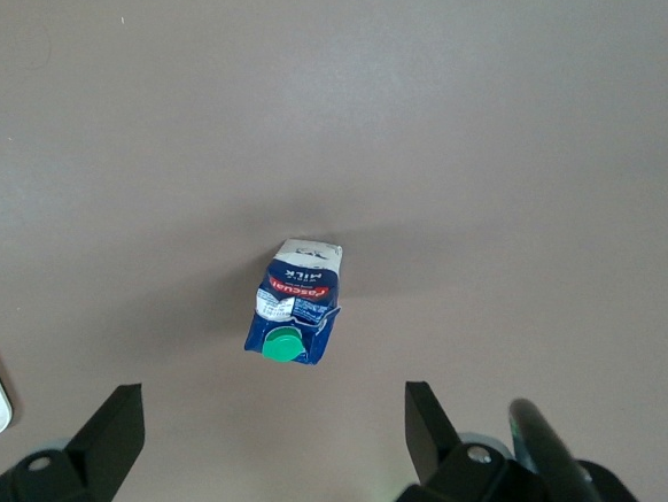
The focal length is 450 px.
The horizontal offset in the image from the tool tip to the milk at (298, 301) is 9 mm right.
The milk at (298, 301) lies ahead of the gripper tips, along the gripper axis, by 209 mm.
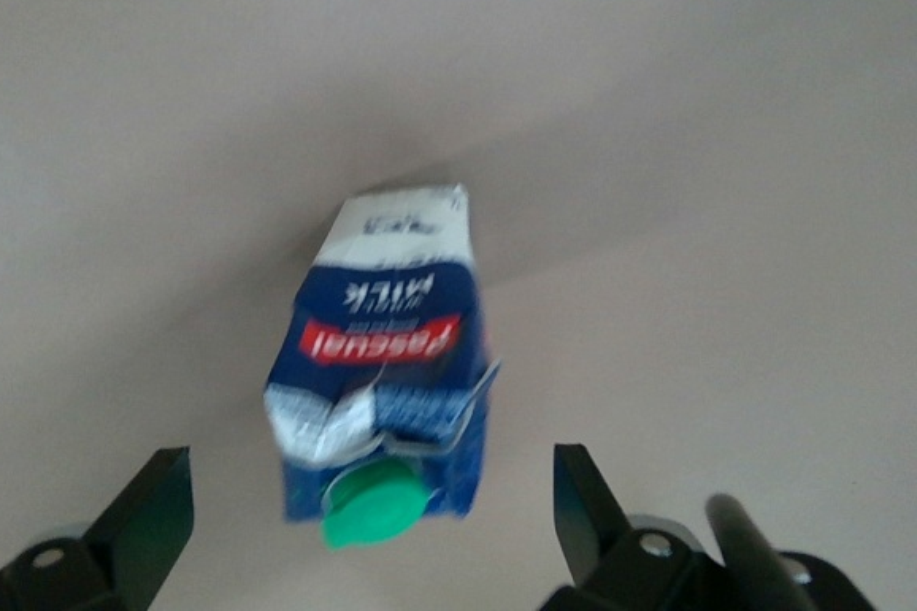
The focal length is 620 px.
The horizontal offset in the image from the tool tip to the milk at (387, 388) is 3 mm right.
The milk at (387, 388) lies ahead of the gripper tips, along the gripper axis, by 24 mm.
